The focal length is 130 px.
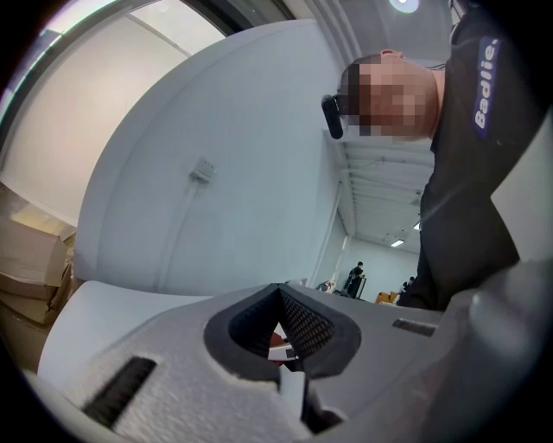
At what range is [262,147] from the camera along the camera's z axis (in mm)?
673

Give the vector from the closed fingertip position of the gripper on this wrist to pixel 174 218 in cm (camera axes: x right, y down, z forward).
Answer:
(-39.7, -6.3, 31.5)

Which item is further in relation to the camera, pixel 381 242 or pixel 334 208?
pixel 381 242

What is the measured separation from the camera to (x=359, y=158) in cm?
147.0

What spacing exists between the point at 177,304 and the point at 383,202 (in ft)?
9.320

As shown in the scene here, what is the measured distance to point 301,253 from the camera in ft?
4.245

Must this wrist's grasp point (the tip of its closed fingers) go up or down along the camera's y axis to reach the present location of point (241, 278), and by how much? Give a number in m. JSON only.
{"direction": "down", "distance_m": 0.295}

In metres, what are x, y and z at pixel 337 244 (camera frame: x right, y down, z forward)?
(1.528, 0.595, 3.101)

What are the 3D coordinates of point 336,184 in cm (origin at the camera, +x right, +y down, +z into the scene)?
(86.6, -52.7, 176.7)

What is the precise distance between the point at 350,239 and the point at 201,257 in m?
4.305

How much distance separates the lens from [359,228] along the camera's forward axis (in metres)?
3.341

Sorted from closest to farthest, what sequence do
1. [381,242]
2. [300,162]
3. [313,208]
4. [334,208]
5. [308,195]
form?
1. [300,162]
2. [308,195]
3. [313,208]
4. [334,208]
5. [381,242]

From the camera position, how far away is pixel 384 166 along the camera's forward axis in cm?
135.7

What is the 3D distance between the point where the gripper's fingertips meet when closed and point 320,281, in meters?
3.124

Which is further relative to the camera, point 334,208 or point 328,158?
point 334,208

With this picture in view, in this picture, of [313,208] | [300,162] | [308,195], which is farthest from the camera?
[313,208]

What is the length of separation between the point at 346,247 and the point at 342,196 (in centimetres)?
230.2

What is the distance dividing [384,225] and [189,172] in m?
3.584

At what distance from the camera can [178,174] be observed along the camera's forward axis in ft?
1.326

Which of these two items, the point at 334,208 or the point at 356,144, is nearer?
the point at 356,144

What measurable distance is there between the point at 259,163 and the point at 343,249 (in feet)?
13.041

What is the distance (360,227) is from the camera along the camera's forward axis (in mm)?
3214

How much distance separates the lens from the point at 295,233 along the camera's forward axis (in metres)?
1.128

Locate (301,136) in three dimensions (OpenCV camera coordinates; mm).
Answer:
(190, -668, 916)

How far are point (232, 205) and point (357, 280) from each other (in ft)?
14.109

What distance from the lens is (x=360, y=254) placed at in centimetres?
369.5

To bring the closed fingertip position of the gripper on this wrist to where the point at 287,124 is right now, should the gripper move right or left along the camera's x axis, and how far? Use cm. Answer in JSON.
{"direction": "right", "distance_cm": 6.3}
